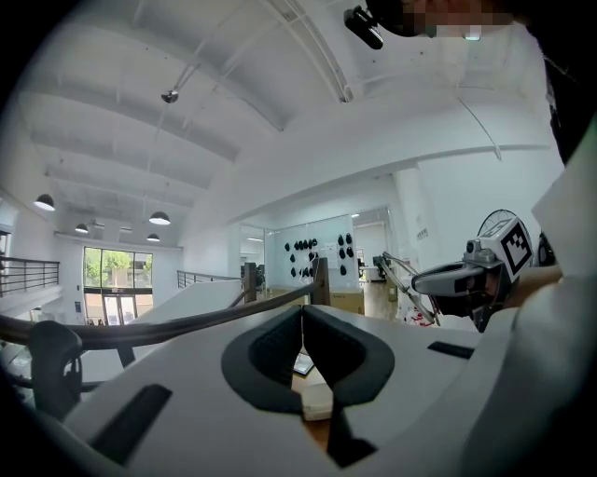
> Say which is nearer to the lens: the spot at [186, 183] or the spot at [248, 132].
spot at [248, 132]
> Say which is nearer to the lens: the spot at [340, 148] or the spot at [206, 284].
spot at [340, 148]
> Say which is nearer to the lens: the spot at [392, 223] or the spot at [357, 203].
spot at [392, 223]
